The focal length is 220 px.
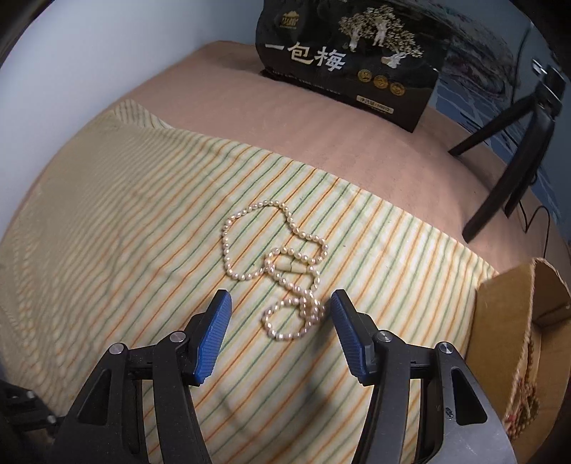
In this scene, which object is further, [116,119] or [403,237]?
[116,119]

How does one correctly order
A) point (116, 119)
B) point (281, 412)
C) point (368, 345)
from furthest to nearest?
1. point (116, 119)
2. point (281, 412)
3. point (368, 345)

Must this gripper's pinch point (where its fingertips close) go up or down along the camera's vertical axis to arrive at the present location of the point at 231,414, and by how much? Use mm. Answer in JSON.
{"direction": "down", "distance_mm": 62}

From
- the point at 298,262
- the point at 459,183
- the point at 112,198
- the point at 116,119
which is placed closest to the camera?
the point at 298,262

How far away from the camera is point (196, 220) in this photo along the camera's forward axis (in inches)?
5.69

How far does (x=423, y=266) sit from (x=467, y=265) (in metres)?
0.051

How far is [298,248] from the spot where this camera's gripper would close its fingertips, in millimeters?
32

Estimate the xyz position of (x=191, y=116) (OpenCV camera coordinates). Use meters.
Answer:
(-0.101, -0.135, 0.205)

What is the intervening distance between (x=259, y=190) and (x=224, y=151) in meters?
0.054

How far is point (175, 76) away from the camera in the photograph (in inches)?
10.65

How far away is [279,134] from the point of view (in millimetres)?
190

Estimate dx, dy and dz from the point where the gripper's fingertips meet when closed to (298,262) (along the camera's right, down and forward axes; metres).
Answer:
(0.010, -0.021, 0.003)

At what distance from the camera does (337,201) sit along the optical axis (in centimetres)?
15.2

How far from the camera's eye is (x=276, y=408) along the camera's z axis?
93mm

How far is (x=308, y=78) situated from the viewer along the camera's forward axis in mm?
225

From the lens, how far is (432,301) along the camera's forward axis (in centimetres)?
11.9

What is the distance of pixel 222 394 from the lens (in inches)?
3.77

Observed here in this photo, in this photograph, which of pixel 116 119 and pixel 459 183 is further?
pixel 116 119

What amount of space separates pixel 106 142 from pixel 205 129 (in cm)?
14.2

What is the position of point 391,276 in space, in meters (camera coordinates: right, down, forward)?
(0.071, 0.025, 0.127)

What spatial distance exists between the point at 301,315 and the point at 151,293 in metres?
0.096

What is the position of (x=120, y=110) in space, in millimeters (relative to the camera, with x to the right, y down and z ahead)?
(-240, -190, 220)

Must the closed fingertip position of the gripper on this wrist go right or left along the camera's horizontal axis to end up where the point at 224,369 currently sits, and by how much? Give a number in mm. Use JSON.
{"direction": "left", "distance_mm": 32}

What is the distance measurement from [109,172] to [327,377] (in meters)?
0.257

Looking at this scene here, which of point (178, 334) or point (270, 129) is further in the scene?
point (270, 129)

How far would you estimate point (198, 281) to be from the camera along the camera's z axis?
126 millimetres

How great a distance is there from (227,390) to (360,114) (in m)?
0.286
